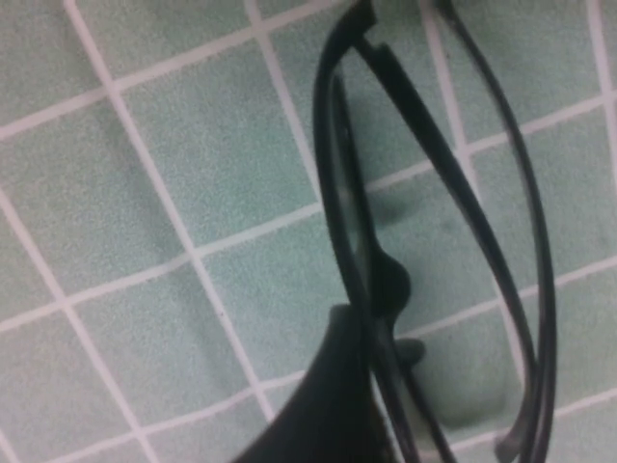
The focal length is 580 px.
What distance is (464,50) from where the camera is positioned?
0.482 ft

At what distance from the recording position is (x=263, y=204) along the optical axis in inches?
6.19

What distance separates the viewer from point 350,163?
155mm

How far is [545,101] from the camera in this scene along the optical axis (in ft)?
0.50

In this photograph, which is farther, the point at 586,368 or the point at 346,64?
the point at 586,368

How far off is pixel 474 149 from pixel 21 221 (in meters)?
0.12

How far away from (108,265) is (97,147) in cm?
3.3

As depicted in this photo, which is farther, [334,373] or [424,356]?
[424,356]

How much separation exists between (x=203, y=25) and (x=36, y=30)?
0.04 meters

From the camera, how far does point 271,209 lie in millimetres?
158

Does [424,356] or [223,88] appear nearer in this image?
[223,88]

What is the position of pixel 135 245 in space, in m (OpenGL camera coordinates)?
(-0.045, -0.002, -0.159)

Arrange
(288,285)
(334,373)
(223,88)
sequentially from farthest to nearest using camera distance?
(288,285) → (223,88) → (334,373)

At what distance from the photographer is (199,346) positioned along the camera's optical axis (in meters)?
0.17

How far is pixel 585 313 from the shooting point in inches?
6.97

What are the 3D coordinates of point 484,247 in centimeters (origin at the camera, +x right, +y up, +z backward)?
(5.3, -0.3, -16.6)

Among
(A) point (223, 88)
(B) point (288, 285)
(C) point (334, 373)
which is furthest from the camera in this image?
(B) point (288, 285)

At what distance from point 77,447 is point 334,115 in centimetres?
12.7

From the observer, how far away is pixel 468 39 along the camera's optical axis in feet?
0.48

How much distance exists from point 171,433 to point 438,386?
0.15m

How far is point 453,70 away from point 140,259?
0.318ft

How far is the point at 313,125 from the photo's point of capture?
15.1 centimetres

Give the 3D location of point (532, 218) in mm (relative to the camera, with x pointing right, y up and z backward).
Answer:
(66, 5, -165)
